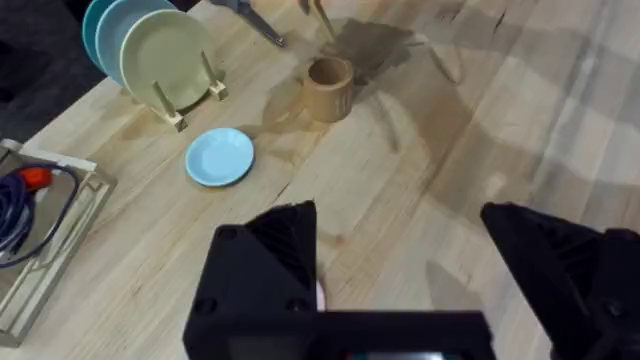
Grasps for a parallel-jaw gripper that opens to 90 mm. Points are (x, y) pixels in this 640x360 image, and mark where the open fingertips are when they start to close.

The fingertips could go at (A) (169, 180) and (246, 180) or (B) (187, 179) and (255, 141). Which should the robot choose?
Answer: B

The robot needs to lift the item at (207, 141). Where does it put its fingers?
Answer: [[185, 176], [256, 143]]

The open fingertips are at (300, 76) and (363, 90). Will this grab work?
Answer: Yes

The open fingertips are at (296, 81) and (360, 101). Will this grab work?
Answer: Yes

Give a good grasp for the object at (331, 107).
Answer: [[296, 90], [361, 88]]

